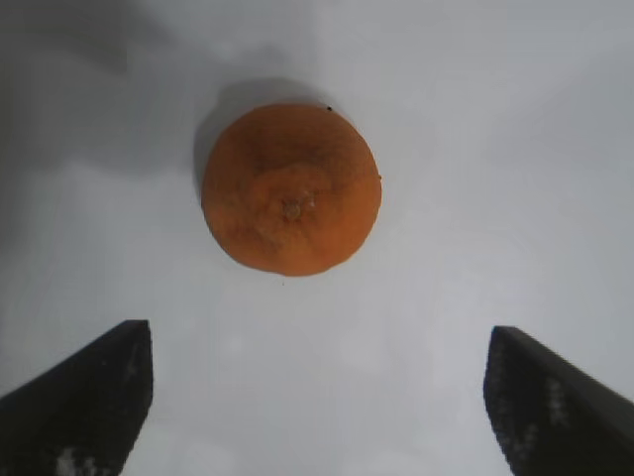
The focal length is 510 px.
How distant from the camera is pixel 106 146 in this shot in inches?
10.74

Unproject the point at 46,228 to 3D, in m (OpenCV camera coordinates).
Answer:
(-0.148, 0.001, 0.277)

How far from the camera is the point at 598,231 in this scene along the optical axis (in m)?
0.27

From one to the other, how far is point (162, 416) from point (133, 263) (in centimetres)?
8.8

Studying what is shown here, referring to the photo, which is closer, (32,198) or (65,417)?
(65,417)

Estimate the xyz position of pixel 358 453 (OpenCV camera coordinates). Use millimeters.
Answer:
(21, 127, 288)

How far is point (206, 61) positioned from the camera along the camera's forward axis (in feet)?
0.88

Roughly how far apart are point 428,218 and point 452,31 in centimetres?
9.8

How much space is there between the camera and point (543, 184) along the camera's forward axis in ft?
0.89

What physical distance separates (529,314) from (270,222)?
156 millimetres

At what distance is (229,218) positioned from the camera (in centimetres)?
23.6

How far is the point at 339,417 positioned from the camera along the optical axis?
28.6 cm

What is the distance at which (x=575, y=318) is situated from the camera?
27.8cm

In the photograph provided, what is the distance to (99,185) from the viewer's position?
0.28 meters

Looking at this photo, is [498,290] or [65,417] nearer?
[65,417]

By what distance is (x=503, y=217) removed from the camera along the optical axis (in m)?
0.27

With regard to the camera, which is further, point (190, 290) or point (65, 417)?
point (190, 290)

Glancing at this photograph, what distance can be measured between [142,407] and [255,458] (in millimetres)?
196

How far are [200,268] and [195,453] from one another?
0.11 metres

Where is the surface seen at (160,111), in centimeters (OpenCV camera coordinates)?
(-8.4, -6.1, 27.1)

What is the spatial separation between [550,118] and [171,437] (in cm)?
27.0
